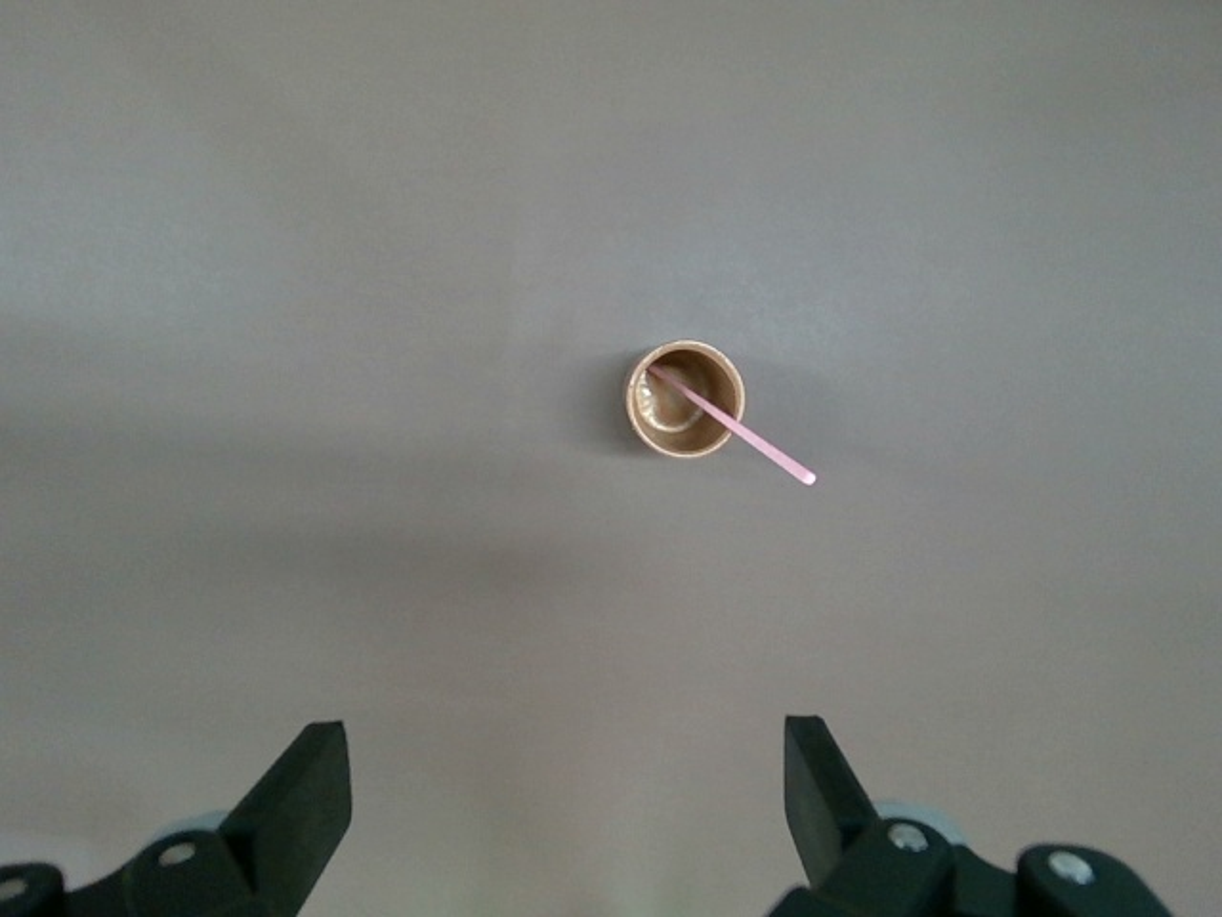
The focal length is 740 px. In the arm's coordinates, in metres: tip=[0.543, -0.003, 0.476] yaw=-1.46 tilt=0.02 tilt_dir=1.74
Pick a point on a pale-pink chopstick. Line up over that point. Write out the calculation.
Pale-pink chopstick: pixel (722, 419)
Spot straight below the gripper: (610, 465)
Gap right in the picture ≈ 0.081 m
Gap up in the picture ≈ 0.046 m
Picture right, in the arm's axes = (cos(yaw), sin(yaw)) = (cos(-1.46), sin(-1.46)) = (0.111, -0.994)
Picture up, in the arm's axes = (-sin(yaw), cos(yaw)) = (0.994, 0.111)
Move = gap right × picture right + gap up × picture up = 0.081 × (0.111, -0.994) + 0.046 × (0.994, 0.111) = (0.055, -0.075) m
Goal = tip + move = (0.543, -0.003) + (0.055, -0.075) = (0.598, -0.078) m
Distance to move = √(0.055² + (-0.075)²) = 0.093 m
Lined up to begin with (within 0.02 m)? 0.093 ≥ 0.02, so no
